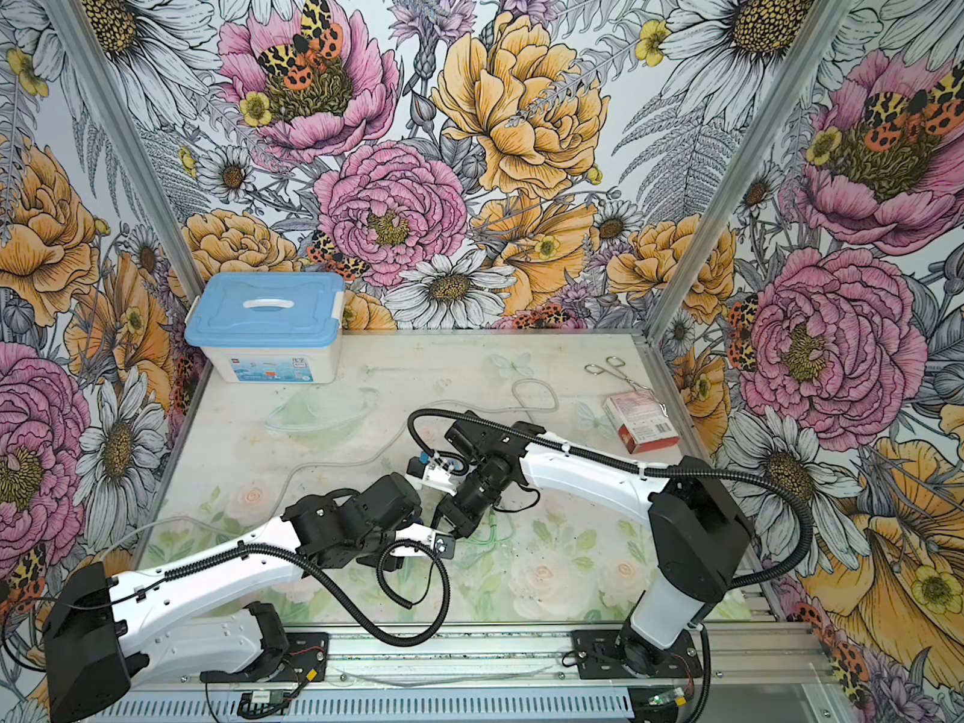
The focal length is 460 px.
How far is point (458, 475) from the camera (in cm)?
75.0
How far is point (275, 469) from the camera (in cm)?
98.1
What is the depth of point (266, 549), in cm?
48.7
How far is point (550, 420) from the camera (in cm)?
106.3
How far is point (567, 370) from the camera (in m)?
1.158
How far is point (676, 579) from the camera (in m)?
0.492
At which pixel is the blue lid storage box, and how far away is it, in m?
(249, 343), 0.990 m
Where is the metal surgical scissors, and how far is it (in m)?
(616, 364), 1.171 m
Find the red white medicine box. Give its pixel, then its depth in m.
(642, 425), 1.002 m
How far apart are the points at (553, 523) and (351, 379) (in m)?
0.569
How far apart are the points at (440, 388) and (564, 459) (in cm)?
56.9
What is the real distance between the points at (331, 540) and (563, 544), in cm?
53.3
